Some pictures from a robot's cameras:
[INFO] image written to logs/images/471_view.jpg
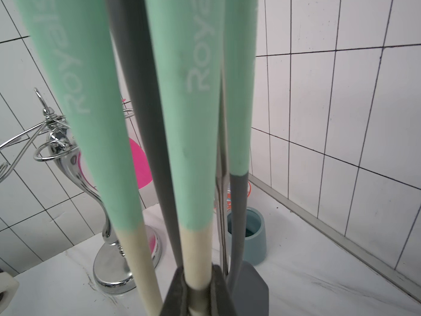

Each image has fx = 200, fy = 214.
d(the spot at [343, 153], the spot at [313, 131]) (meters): 0.062
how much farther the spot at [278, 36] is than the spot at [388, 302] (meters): 0.083
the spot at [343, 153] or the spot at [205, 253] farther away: spot at [343, 153]
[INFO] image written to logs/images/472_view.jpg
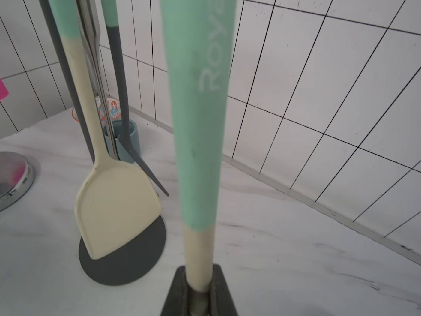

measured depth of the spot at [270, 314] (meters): 0.291
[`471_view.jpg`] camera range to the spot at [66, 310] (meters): 0.358
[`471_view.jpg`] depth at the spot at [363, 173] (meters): 0.334
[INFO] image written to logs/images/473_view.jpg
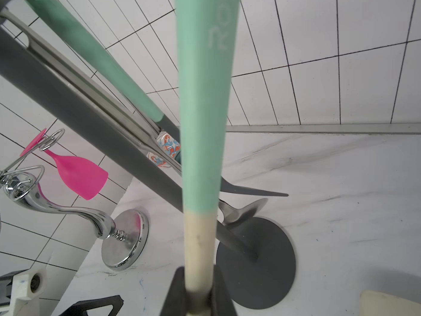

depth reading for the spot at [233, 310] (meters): 0.067
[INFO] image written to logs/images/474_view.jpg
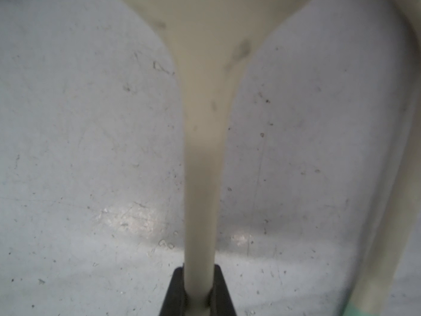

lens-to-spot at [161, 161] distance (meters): 0.099
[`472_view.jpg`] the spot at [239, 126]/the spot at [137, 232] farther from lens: spot at [239, 126]
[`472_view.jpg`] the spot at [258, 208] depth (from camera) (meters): 0.420
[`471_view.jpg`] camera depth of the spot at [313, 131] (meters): 0.387
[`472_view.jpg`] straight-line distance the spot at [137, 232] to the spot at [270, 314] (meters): 0.222
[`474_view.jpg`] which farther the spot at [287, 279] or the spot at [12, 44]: spot at [287, 279]
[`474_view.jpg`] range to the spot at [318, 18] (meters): 0.086
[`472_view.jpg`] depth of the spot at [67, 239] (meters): 0.317
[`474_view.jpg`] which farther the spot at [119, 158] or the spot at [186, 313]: spot at [119, 158]
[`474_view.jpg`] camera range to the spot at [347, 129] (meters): 0.096
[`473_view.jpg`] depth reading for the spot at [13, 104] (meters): 0.458
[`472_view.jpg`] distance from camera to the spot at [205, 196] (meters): 0.065
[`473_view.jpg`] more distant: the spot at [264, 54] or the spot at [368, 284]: spot at [264, 54]
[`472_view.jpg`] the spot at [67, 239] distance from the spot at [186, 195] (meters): 0.361
